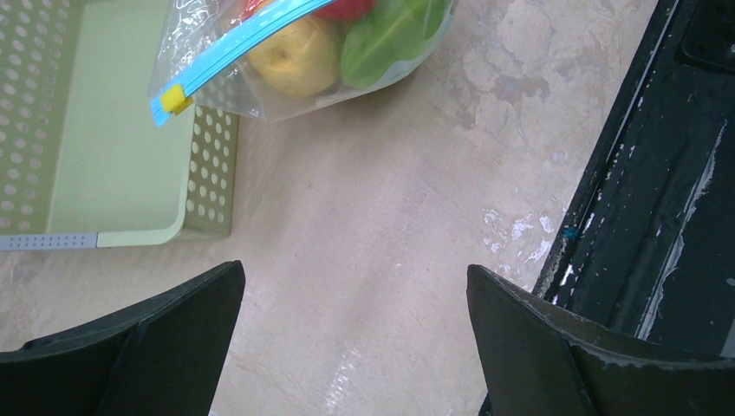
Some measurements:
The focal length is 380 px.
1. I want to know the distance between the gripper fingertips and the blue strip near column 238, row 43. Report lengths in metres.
0.119
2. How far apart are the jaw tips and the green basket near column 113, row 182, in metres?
0.326
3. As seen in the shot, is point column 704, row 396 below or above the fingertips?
below
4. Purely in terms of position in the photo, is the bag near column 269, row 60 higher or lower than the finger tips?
higher
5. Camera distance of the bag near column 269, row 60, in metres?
0.238
